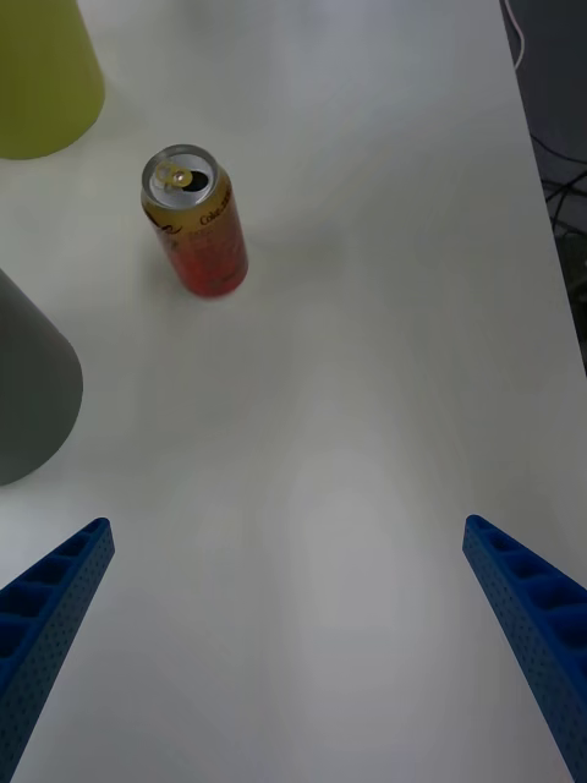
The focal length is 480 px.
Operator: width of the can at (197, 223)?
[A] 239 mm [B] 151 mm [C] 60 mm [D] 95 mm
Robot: C
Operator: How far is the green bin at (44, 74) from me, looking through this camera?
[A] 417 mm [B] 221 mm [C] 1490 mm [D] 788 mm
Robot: A
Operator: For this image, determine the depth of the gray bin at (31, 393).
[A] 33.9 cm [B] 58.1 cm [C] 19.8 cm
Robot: A
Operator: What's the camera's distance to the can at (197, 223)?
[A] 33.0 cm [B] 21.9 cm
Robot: A
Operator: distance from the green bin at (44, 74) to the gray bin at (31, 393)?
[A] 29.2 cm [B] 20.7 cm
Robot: A
